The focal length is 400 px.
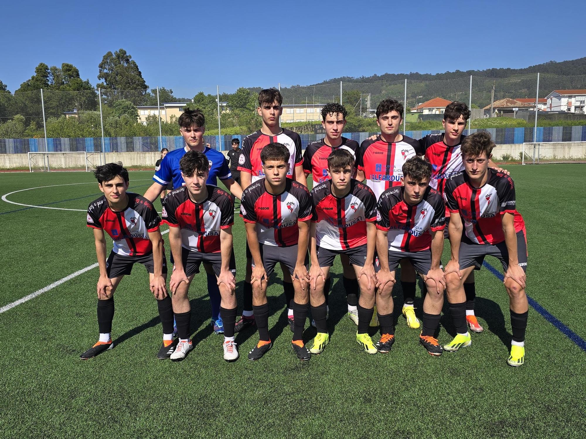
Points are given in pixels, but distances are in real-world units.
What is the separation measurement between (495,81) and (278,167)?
28689 mm

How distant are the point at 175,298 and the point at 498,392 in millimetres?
2857

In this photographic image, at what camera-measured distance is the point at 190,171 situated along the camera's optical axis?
3500 millimetres

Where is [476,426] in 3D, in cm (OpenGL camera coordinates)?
(124, -140, -272)

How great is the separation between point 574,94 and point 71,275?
33560mm

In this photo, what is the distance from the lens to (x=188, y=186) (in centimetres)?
359

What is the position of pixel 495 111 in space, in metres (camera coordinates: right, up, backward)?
(14.08, 7.57, -28.03)

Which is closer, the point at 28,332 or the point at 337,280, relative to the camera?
the point at 28,332

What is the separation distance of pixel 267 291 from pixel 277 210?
208 centimetres

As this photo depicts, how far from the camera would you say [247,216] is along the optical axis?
3709mm

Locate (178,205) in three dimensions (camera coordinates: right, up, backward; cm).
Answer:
(-105, 13, -369)

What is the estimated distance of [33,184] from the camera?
18609 millimetres

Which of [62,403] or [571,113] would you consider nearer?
[62,403]

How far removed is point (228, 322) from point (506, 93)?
29972mm

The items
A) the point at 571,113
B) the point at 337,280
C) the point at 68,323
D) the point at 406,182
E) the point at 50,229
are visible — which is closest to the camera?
the point at 406,182

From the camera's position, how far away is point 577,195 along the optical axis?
12352 mm

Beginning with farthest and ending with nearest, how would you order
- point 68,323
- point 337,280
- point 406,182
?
point 337,280
point 68,323
point 406,182

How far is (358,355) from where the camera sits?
374cm

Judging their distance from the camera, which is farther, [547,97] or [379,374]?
[547,97]

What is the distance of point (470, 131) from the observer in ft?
87.5

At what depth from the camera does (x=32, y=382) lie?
10.8 ft

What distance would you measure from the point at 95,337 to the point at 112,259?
0.84m

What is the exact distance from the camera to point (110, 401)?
305cm
